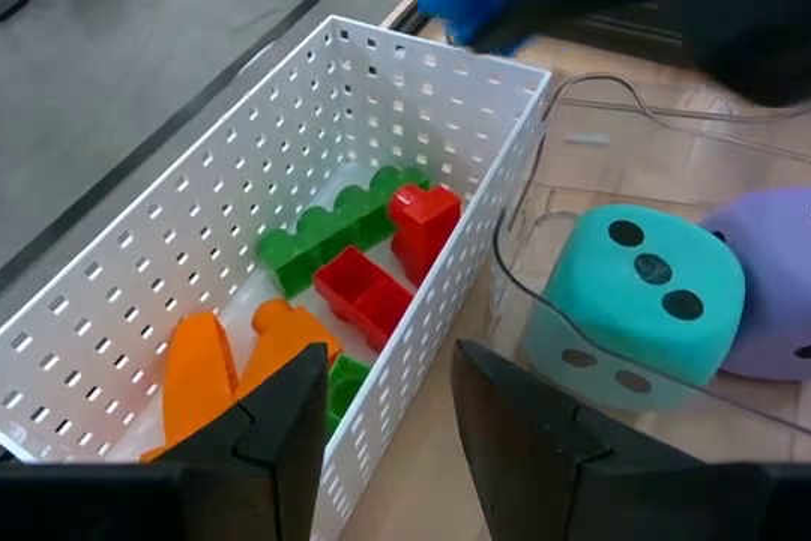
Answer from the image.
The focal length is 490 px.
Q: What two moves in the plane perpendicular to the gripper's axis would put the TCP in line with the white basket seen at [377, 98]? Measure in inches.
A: 0.3 in to the right; 2.2 in up
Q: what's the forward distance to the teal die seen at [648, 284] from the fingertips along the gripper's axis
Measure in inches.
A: 4.5 in
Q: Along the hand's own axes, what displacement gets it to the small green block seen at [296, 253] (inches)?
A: 1.8 in to the left; 1.5 in down; 7.8 in forward
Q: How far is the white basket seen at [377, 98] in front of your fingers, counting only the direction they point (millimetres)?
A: 256 mm
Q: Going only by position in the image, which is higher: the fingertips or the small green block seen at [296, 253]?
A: the small green block seen at [296, 253]
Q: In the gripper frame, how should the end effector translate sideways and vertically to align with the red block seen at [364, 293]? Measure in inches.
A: 0.1 in to the left; 2.0 in down
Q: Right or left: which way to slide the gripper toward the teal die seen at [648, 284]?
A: right
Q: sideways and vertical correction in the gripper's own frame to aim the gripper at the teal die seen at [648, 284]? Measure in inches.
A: 5.1 in to the right; 1.0 in down
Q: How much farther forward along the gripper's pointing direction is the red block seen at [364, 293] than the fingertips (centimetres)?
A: 16.6 cm
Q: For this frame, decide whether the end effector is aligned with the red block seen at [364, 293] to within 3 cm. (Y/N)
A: N
